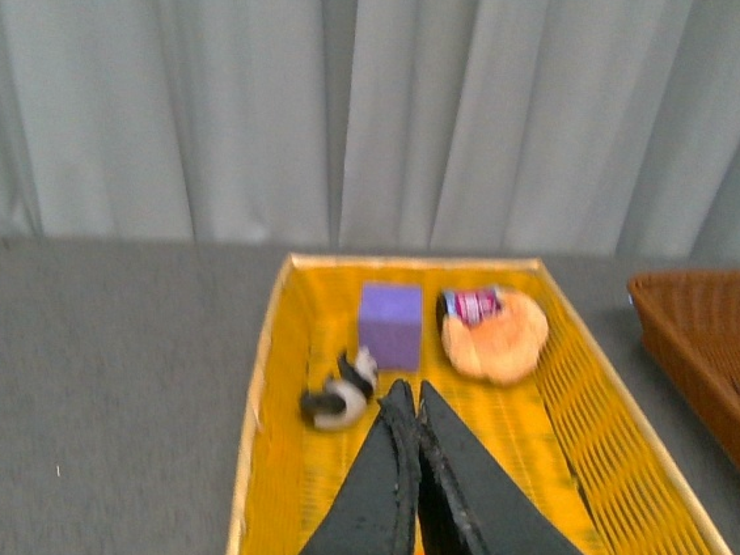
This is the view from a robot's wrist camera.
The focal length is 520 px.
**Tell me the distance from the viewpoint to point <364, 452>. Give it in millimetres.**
About 76 millimetres.

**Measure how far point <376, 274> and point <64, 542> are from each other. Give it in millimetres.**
About 359 millimetres.

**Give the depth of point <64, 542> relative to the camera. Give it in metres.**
About 0.340 metres.

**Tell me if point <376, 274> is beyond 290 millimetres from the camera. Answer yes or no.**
Yes.

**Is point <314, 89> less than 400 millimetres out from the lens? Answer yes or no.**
No.

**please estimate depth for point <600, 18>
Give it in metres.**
About 0.576 metres.

